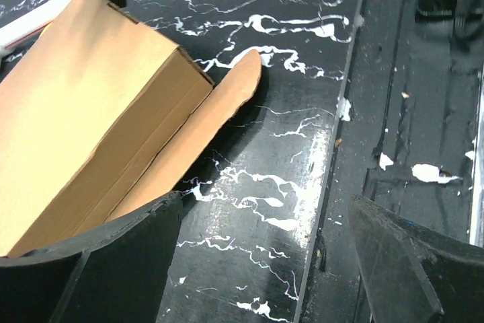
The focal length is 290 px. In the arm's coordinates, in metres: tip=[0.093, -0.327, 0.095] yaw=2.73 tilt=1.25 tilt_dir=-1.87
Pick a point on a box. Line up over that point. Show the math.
Box: pixel (105, 92)
Spot straight below the gripper: (300, 222)
Offset right in the image ≈ -0.151 m
Offset up in the image ≈ 0.108 m
Image right, in the arm's axes = (cos(yaw), sin(yaw)) = (cos(2.73), sin(2.73)) = (-0.916, 0.400)
Image up, in the arm's axes = (-sin(yaw), cos(yaw)) = (-0.400, -0.916)
Move = offset right × image right + offset up × image up = -0.151 × (-0.916, 0.400) + 0.108 × (-0.400, -0.916) = (0.095, -0.159) m
New position = tip + move = (0.093, -0.327) + (0.095, -0.159) = (0.188, -0.486) m
Distance to move = √(0.095² + (-0.159)²) = 0.185 m
Lined up before the move (within 0.02 m)? 0.185 ≥ 0.02, so no
